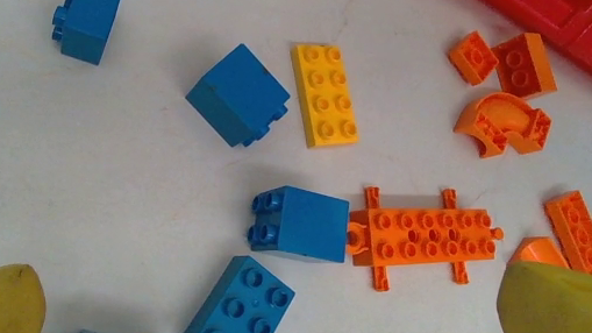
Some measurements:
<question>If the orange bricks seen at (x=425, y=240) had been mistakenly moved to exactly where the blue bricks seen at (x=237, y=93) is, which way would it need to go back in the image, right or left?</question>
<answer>right</answer>
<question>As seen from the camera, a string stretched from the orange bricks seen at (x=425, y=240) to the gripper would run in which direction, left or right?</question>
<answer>left</answer>
